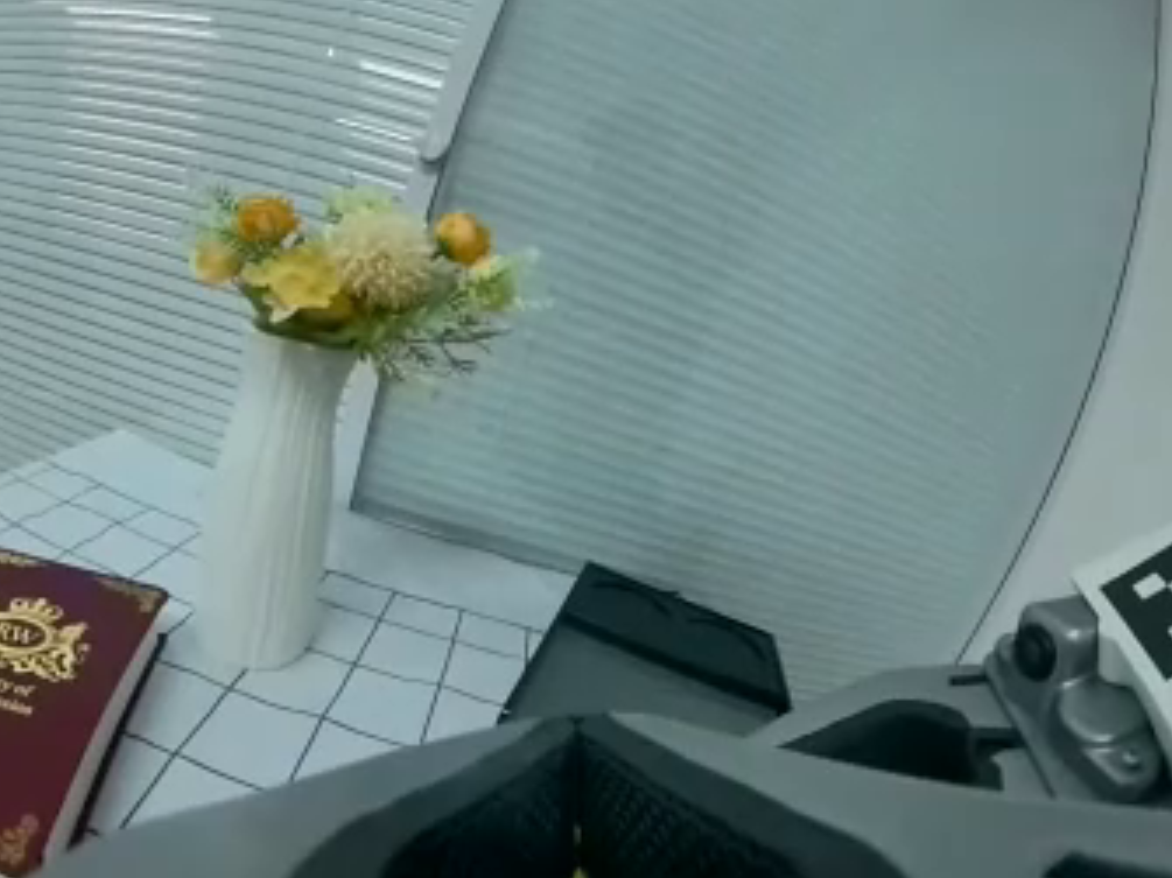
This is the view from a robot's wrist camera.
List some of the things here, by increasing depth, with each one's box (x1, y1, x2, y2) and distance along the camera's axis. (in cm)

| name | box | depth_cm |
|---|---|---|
| yellow object | [234, 196, 297, 245] | 27.5 |
| yellow object | [241, 241, 343, 322] | 27.6 |
| yellow flower bouquet | [189, 185, 532, 381] | 29.1 |
| white vase | [196, 329, 357, 668] | 30.8 |
| yellow object | [434, 213, 490, 266] | 32.1 |

